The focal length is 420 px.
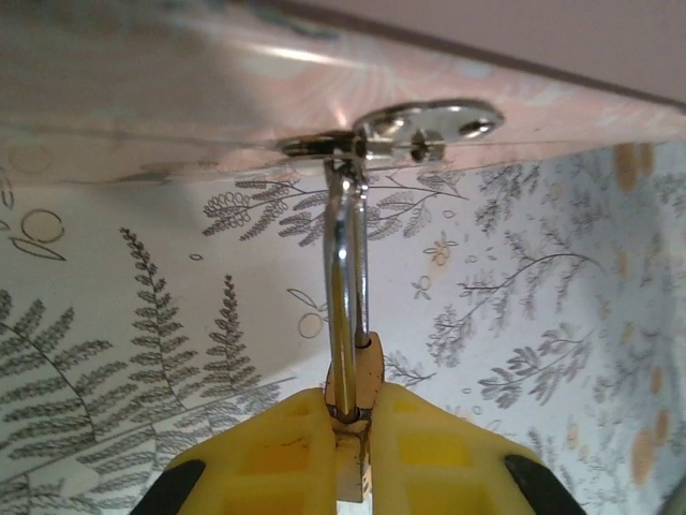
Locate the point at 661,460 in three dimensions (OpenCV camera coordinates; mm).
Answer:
(236, 151, 309)

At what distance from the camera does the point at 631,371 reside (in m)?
0.278

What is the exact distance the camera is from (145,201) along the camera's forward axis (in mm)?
102

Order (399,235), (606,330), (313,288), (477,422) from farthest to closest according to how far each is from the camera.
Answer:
(606,330), (477,422), (399,235), (313,288)

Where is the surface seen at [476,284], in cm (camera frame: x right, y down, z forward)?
(5.6, 1.1, 17.9)

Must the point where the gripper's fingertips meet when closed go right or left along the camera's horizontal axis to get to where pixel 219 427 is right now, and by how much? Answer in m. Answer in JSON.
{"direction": "left", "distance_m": 0.036}

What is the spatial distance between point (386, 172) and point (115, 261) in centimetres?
9.1

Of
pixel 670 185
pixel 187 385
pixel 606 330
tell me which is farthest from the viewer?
pixel 670 185

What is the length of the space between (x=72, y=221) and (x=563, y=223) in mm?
222

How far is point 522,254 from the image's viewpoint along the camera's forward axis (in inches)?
7.91

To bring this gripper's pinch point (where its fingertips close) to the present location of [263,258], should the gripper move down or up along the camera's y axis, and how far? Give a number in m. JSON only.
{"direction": "up", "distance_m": 0.034}

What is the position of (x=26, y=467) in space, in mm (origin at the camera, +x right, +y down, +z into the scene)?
(-68, 44, 88)

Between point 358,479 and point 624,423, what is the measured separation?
265 millimetres

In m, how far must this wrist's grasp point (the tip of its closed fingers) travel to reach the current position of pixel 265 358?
0.038

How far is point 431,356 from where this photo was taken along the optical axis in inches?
6.38

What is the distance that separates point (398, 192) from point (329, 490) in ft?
0.355

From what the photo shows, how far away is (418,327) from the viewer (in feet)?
0.519

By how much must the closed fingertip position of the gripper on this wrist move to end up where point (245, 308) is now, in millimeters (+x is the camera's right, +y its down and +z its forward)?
(-30, -20, 24)

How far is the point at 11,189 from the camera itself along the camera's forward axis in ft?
0.285

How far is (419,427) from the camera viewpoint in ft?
0.239

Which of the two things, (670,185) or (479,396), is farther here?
(670,185)

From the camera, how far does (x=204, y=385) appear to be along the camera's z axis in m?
0.110

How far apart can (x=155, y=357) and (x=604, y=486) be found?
0.912 feet

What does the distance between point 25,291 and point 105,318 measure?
0.65 inches

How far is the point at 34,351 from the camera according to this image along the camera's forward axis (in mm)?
89

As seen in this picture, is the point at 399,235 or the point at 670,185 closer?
the point at 399,235

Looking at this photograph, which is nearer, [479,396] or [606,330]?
[479,396]
